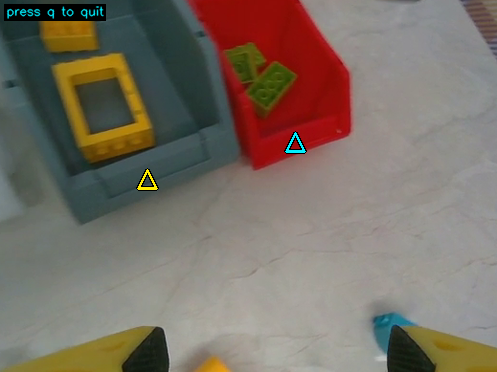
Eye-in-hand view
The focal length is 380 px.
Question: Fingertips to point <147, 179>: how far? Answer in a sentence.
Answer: Point <147, 179> is 25.8 centimeters away.

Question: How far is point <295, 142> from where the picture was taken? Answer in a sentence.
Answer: That's 37.7 centimeters.

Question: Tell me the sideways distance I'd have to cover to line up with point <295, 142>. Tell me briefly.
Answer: 2.0 centimeters to the right, more or less.

